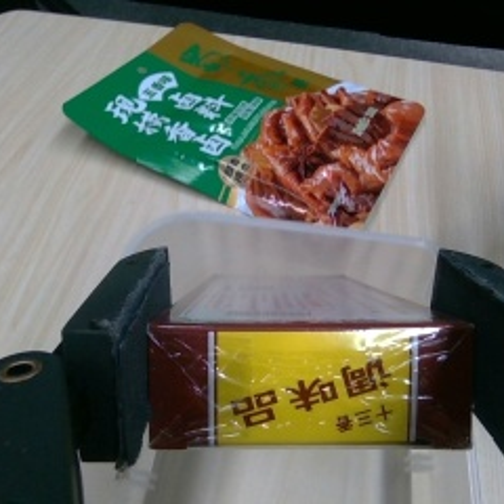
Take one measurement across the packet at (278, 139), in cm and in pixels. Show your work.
Real span ~ 22.8 cm
Edges: (103, 78), (389, 178)
Span in pixels = sqrt((389 - 103)**2 + (178 - 78)**2) = 303 px
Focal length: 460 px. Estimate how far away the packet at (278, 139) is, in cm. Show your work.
Distance = focal length * real span / span in pixels = 460 * 22.8 / 303 = 34.6 cm
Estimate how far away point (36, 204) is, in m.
0.306
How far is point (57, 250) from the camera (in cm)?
28.6
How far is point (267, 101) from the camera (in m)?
0.353
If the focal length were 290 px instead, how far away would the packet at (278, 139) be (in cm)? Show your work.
Distance = focal length * real span / span in pixels = 290 * 22.8 / 303 = 21.8 cm
